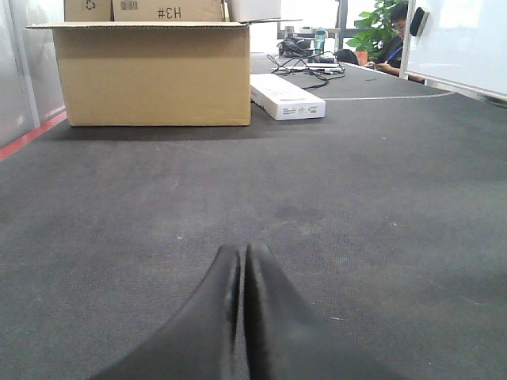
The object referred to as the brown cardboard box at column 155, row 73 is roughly 17.3 inches long.
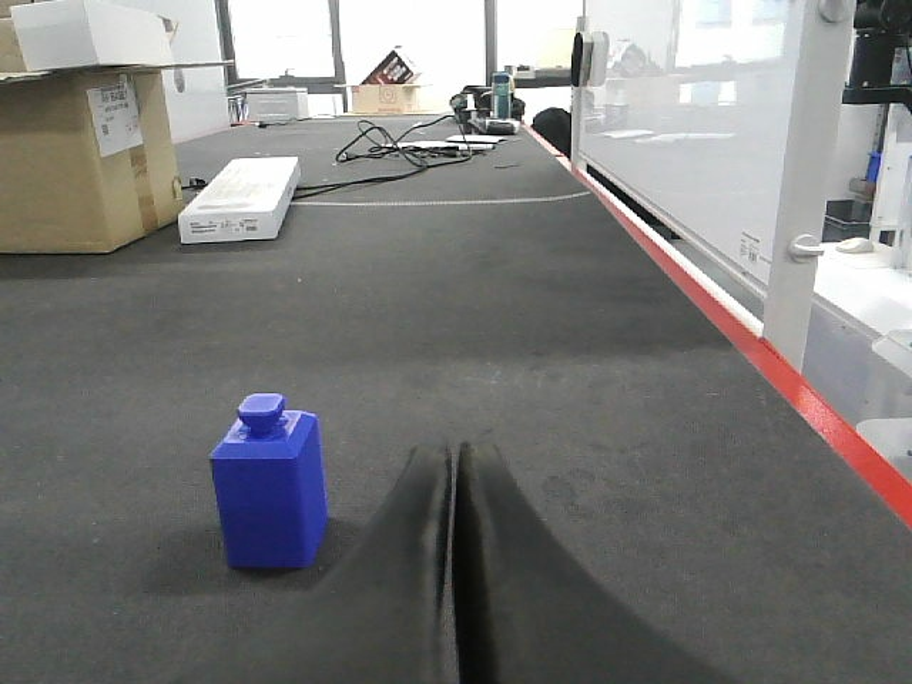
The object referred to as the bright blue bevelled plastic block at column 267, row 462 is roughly 3.6 inches long.
